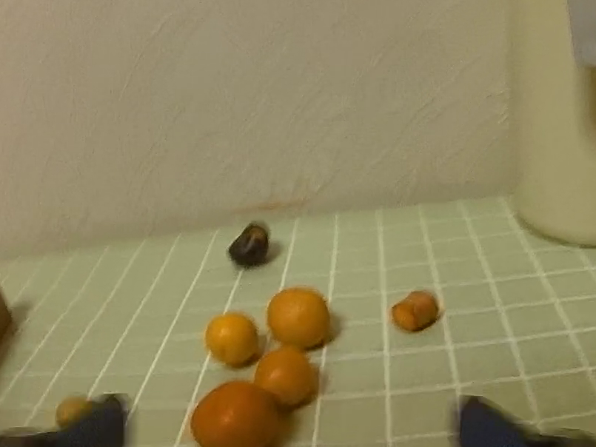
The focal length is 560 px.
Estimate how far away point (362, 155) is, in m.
0.51
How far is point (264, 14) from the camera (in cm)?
45.8
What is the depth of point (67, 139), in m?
0.53
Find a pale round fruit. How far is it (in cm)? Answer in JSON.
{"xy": [299, 317], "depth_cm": 33.0}
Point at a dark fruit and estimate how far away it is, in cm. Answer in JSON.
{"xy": [249, 249], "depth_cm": 44.4}
